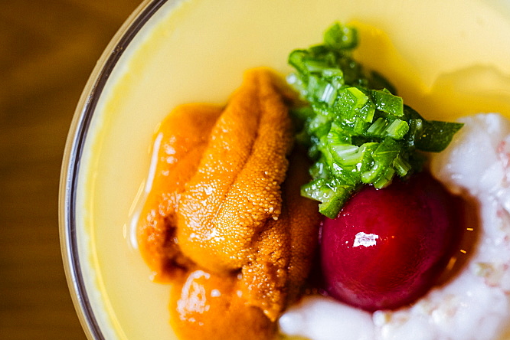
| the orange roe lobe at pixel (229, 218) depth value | 4.3 in |
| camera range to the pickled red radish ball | 4.3 in |
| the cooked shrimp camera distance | 4.3 in |
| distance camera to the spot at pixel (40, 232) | 5.6 in |
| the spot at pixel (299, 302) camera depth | 4.5 in |
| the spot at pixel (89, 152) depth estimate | 4.7 in |
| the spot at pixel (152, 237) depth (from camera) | 4.5 in |
